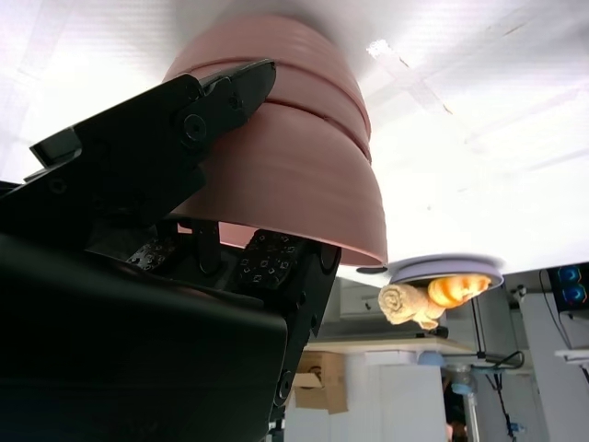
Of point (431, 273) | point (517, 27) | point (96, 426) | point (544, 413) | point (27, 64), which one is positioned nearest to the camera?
point (96, 426)

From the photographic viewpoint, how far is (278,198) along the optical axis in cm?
12.6

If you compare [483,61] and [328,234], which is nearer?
[328,234]

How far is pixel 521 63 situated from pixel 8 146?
1.364ft

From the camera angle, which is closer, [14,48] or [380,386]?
[14,48]

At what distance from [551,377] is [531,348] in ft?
0.658

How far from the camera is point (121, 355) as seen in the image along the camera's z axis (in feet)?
0.215

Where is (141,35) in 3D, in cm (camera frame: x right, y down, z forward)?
(-9.3, -11.3, 21.5)

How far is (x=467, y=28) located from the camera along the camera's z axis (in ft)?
0.652

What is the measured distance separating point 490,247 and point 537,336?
2556 millimetres

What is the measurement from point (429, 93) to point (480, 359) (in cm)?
187.3

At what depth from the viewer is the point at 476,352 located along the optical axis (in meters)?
1.717

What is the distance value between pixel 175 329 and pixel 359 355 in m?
2.085

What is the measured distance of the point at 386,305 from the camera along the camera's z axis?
58.5 cm

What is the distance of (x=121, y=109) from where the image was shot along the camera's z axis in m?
0.081

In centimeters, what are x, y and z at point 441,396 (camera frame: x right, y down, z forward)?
(69.5, 83.3, 173.2)

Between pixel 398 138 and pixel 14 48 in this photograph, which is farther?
pixel 398 138

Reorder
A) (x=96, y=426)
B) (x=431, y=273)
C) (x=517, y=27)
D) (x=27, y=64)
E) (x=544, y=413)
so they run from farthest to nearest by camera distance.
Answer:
(x=544, y=413) > (x=431, y=273) > (x=27, y=64) > (x=517, y=27) > (x=96, y=426)

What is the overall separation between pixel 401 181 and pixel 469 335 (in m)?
1.671

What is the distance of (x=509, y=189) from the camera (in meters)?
0.357

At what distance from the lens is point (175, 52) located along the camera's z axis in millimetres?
227

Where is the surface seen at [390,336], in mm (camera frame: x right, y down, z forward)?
(436, 526, 1684)

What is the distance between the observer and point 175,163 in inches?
3.60
